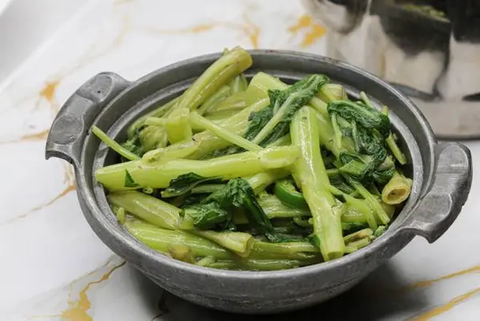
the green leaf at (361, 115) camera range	25 inches
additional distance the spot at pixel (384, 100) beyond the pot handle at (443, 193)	4 inches
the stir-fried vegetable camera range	24 inches
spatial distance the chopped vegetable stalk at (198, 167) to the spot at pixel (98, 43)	12 inches
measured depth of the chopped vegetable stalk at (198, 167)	24 inches
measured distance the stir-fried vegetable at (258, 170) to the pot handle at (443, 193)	4 inches
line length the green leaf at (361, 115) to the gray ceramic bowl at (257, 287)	5 inches
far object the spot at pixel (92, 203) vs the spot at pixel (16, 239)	the spot at pixel (16, 239)
